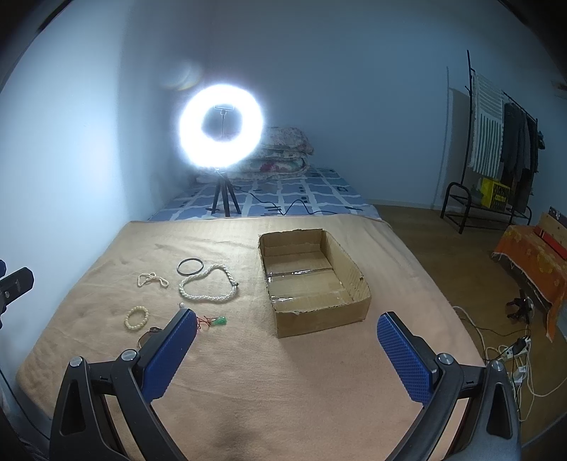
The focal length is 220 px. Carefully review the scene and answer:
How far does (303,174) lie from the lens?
1.450 metres

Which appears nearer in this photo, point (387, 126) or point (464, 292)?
point (464, 292)

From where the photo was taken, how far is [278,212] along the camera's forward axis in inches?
33.25

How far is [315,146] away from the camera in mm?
1647

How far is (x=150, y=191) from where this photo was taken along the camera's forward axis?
2.833ft

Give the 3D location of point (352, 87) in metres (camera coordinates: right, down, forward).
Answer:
(0.547, -1.285, 1.364)

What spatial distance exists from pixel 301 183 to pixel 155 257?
0.920 metres

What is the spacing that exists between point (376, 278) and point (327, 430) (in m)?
0.355

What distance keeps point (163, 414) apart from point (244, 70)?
195.2 cm

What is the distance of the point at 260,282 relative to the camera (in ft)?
1.550

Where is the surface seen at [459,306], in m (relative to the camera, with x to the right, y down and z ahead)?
(0.836, 0.286, 0.772)

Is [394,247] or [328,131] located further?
[328,131]

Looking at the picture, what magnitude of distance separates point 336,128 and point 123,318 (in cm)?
181.3

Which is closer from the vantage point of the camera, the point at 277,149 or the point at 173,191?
the point at 173,191

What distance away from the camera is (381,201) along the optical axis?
191.1cm

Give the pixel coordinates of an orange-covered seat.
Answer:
(535, 258)

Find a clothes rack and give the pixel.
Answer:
[503,142]

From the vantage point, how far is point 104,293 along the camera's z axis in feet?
1.314

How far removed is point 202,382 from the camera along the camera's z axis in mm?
267
